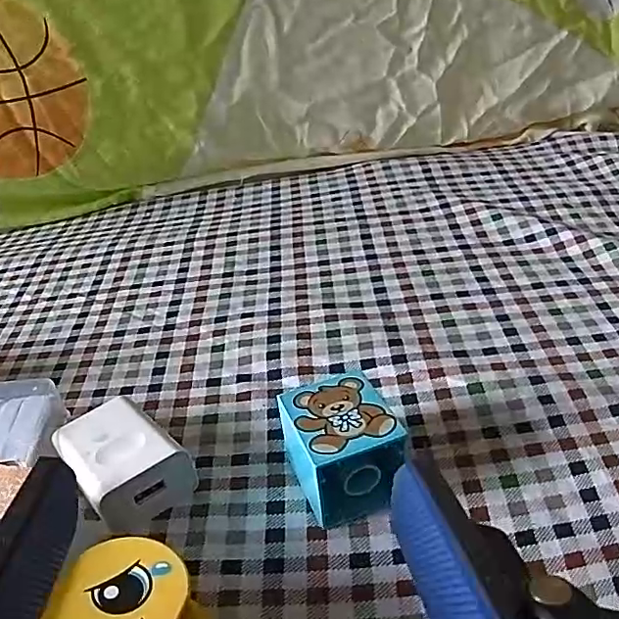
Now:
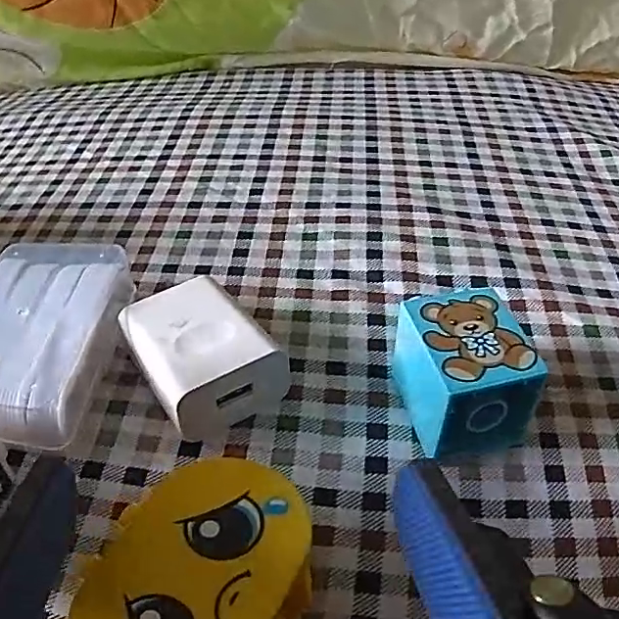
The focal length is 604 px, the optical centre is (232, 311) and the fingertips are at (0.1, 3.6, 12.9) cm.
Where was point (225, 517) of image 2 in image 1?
[122, 581]
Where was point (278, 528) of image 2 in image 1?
[163, 585]
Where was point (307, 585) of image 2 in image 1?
out of view
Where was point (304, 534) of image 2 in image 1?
[183, 587]
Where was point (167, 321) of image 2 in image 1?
[91, 437]
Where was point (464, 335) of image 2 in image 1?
[331, 415]
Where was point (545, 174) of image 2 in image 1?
[437, 251]
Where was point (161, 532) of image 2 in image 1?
[75, 599]
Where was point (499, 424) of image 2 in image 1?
[377, 485]
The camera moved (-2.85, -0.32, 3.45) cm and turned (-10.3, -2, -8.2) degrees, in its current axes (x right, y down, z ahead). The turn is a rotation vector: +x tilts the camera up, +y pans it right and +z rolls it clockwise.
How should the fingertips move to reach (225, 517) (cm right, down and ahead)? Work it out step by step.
Same point in image 1: (122, 581)
Lens distortion: too large to triangulate
Depth by eye ≈ 12.3 cm
Right of the camera ≈ -0.1 cm
Down from the camera ≈ 4.4 cm
Offset = (right, down, depth) - fingertips = (-0.1, 4.4, 12.3) - (0.1, 3.6, 12.9) = (-0.2, 0.8, -0.6) cm
Between the fingers? yes
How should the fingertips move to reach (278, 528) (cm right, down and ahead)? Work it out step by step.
Same point in image 1: (163, 585)
Lens distortion: too large to triangulate
Depth by eye ≈ 12.0 cm
Right of the camera ≈ 1.0 cm
Down from the camera ≈ 4.5 cm
Offset = (right, down, depth) - fingertips = (1.0, 4.5, 12.0) - (0.1, 3.6, 12.9) = (0.9, 0.9, -0.9) cm
Between the fingers? yes
